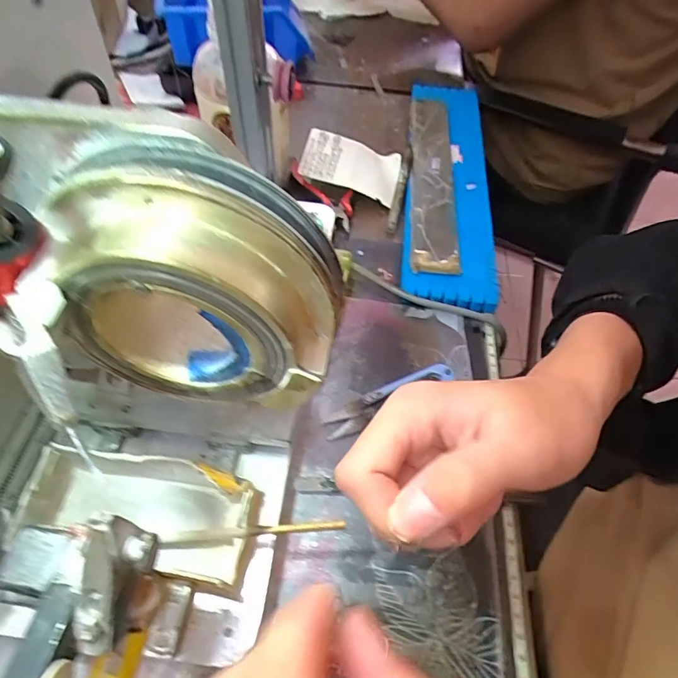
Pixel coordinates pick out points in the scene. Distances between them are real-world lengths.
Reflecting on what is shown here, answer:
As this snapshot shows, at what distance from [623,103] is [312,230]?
670 millimetres

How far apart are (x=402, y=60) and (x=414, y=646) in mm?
643

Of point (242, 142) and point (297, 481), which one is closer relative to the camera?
point (297, 481)

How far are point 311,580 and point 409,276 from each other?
0.244 m

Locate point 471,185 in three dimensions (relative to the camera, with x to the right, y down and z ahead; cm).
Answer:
(13.3, -15.3, 46.4)

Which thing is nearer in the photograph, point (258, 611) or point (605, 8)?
point (258, 611)

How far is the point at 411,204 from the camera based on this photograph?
17.11 inches

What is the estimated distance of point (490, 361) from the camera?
0.370m

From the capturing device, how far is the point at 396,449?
0.575 feet

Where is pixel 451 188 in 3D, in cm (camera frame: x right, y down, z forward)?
(11.0, -14.8, 45.4)

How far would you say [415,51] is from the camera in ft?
2.001

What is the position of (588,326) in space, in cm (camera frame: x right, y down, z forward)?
(13.6, -0.7, 25.4)

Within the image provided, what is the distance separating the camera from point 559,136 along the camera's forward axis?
2.130 feet

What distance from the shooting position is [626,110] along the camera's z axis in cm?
64.5

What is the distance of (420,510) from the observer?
0.158 metres

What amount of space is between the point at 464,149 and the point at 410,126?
71 mm

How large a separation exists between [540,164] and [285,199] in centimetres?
67.2

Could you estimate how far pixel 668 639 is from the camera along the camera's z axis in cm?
31.0

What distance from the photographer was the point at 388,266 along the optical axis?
1.360 ft

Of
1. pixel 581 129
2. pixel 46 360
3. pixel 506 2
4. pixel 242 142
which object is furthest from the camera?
pixel 581 129

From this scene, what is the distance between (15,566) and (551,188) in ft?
2.668

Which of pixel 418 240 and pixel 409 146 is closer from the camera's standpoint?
pixel 418 240

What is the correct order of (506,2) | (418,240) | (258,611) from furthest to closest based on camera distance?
(506,2), (418,240), (258,611)
